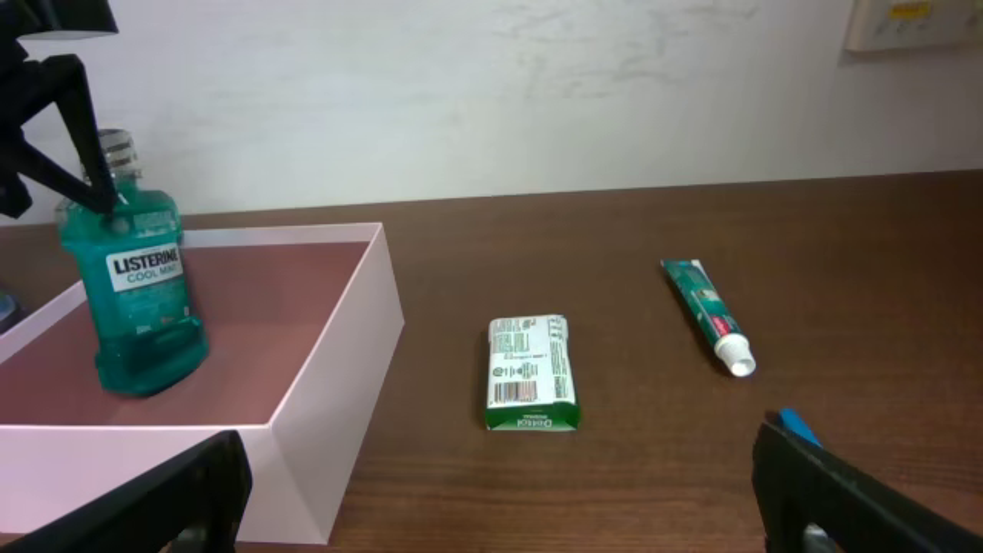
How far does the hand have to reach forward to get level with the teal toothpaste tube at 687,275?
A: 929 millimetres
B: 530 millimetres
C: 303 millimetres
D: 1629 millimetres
C
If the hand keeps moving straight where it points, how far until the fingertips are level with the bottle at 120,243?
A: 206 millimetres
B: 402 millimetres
A
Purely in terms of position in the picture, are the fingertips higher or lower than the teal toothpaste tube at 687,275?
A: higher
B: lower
B
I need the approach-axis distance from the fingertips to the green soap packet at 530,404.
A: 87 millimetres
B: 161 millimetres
B
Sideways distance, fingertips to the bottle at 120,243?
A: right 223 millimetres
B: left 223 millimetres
B
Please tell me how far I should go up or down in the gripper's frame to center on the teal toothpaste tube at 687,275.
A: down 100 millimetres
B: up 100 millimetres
A
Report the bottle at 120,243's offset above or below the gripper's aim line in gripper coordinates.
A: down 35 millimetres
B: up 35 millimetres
A
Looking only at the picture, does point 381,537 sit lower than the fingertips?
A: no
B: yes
B
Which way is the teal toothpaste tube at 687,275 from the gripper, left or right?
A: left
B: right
B
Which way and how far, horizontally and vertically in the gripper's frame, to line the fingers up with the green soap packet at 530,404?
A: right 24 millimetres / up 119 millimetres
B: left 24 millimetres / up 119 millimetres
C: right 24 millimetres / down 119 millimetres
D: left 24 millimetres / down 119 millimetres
C
